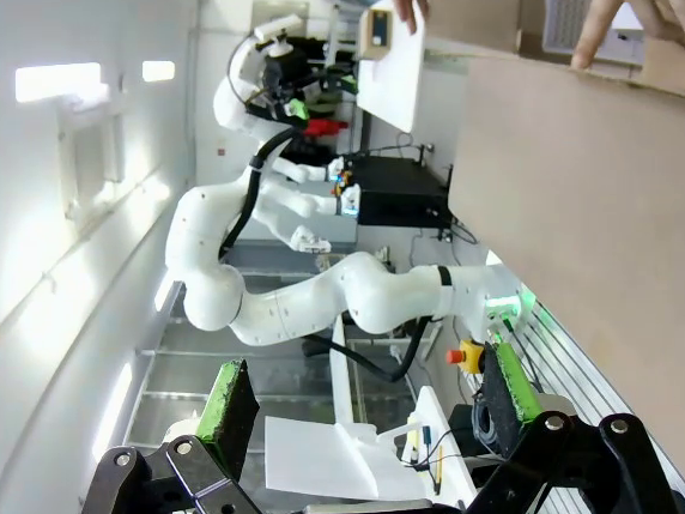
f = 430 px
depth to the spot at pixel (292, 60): 26.6 in
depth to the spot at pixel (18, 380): 73.1 in
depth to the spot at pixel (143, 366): 147.9 in
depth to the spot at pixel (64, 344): 94.5 in
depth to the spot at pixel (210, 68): 200.1 in
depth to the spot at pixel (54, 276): 90.0 in
